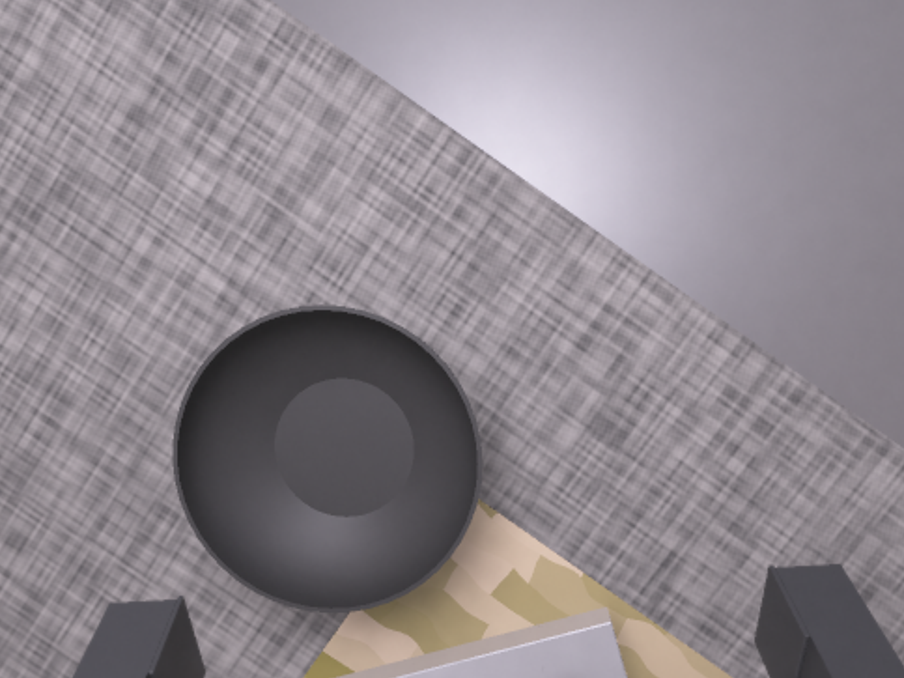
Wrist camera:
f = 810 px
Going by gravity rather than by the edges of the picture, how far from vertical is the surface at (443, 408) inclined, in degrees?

49

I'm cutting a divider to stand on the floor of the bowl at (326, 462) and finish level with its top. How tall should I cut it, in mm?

26

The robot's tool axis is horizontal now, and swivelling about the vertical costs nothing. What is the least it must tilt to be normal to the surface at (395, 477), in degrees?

89

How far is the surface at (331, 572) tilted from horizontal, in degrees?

44

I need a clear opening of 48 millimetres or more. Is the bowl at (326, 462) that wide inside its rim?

Yes

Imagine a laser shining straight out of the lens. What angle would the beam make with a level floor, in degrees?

84

